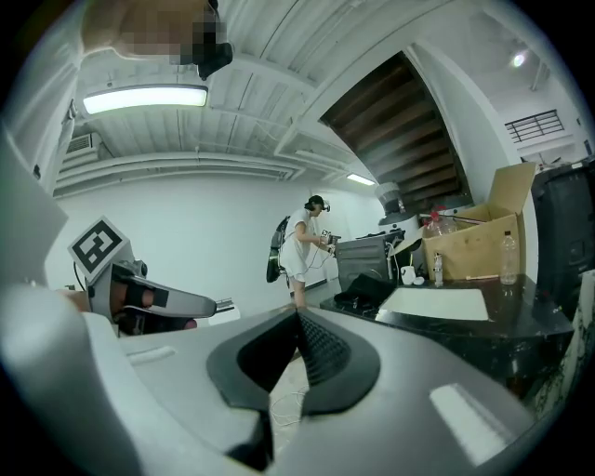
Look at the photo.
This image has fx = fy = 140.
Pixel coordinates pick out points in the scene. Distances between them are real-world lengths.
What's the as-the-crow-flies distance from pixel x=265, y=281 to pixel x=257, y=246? 1.9 ft.
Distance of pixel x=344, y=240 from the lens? 11.2 ft.
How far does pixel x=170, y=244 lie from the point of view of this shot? 5.1 ft.
